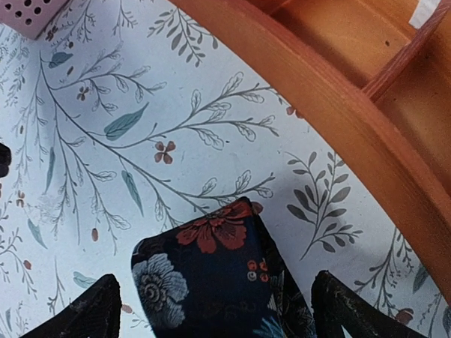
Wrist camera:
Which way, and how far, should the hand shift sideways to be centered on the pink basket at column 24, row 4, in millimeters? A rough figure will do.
186 mm left
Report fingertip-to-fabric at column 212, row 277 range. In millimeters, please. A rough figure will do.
Around 25 mm
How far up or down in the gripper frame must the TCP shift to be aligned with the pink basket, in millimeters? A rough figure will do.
149 mm up
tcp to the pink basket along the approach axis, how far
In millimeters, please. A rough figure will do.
Around 159 mm
